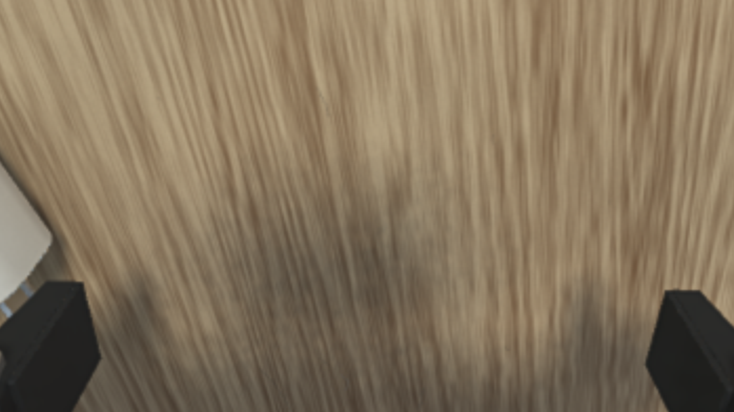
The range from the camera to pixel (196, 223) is 16.1 centimeters.
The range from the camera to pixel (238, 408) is 19.8 centimeters.
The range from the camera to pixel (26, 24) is 13.4 centimeters.
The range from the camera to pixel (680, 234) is 16.3 centimeters.
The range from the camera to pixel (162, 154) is 15.1 centimeters.
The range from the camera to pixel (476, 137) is 14.8 centimeters.
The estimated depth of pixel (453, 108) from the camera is 14.4 centimeters.
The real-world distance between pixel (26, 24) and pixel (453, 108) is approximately 9.3 centimeters.
